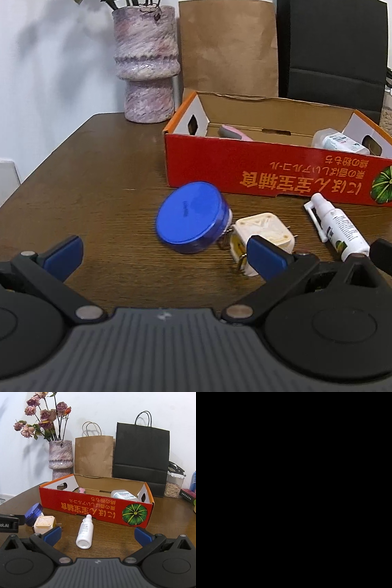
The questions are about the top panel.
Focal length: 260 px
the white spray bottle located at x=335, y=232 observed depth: 193 mm.
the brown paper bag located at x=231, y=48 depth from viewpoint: 453 mm.
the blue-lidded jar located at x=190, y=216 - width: 61 mm.
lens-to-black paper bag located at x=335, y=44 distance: 372 mm.
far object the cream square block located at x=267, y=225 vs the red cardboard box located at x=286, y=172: The red cardboard box.
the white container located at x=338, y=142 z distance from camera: 307 mm.
